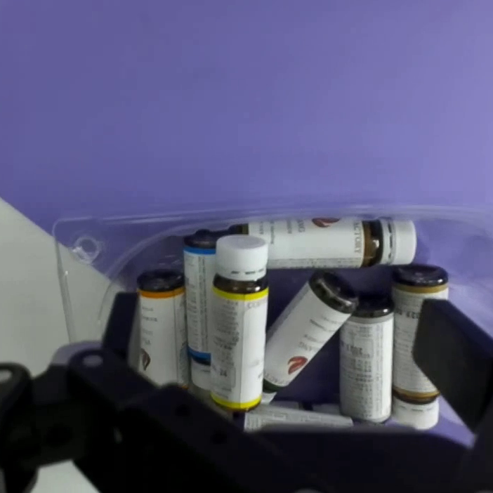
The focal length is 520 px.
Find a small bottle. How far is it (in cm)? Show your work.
Pixel: (239, 279)
Opposite edges: (233, 411), (242, 235)
Size in the image = sqrt((242 - 233)^2 + (411 - 235)^2) = 176 px
True size ≈ 7.8 cm
Distance from the camera = focal length * true size / size in the image = 520 * 7.8 / 176 = 23.0 cm
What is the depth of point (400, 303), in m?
0.236
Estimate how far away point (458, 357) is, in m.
0.136
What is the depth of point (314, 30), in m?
0.223
